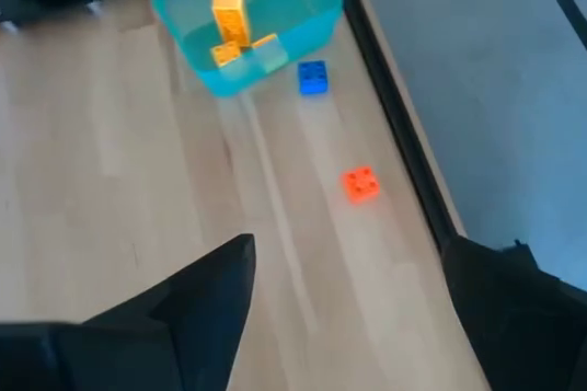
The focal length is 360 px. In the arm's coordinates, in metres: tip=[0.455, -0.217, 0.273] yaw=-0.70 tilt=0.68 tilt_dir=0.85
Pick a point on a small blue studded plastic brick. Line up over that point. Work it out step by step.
Small blue studded plastic brick: pixel (311, 69)
Spot straight below the gripper: (313, 296)
Error right in the image: about -0.003 m
Error up in the image: about 0.258 m
Image right, in the arm's axes = (cos(yaw), sin(yaw)) = (cos(-0.70), sin(-0.70)) = (0.765, -0.644)
Image up, in the arm's axes = (-sin(yaw), cos(yaw)) = (0.644, 0.765)
Move = error right * image right + error up * image up = -0.003 * (0.765, -0.644) + 0.258 * (0.644, 0.765) = (0.164, 0.199) m
Target = tip + move = (0.455, -0.217) + (0.164, 0.199) = (0.619, -0.018) m
Length of the move = sqrt(0.164^2 + 0.199^2) = 0.258 m
Lined up to begin with (within 0.02 m)? 0.258 >= 0.02, so no
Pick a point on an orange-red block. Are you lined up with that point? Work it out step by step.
Orange-red block: pixel (361, 186)
Spot straight below the gripper: (313, 296)
Error right in the image: about 0.052 m
Error up in the image: about 0.113 m
Image right, in the arm's axes = (cos(yaw), sin(yaw)) = (cos(-0.70), sin(-0.70)) = (0.765, -0.644)
Image up, in the arm's axes = (-sin(yaw), cos(yaw)) = (0.644, 0.765)
Move = error right * image right + error up * image up = 0.052 * (0.765, -0.644) + 0.113 * (0.644, 0.765) = (0.113, 0.053) m
Target = tip + move = (0.455, -0.217) + (0.113, 0.053) = (0.568, -0.164) m
Length of the move = sqrt(0.113^2 + 0.053^2) = 0.125 m
Lined up (within 0.02 m)? 0.125 >= 0.02, so no
